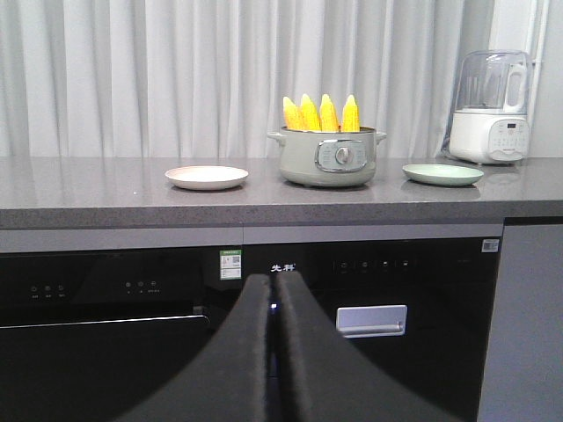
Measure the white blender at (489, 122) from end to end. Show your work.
Physical size ≈ 36.3 cm
Endpoints: (489, 163), (491, 50)
Apparent size = √((491 − 489)² + (163 − 50)²) = 113 px
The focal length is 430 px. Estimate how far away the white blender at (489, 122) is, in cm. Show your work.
Depth = focal length × physical size / apparent size = 430 × 36.3 / 113 = 138.1 cm
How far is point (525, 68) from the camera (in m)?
1.389
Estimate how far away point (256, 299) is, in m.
0.100
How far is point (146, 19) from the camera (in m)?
1.347
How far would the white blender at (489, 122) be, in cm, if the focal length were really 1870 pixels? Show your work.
Depth = focal length × physical size / apparent size = 1870 × 36.3 / 113 = 600.7 cm
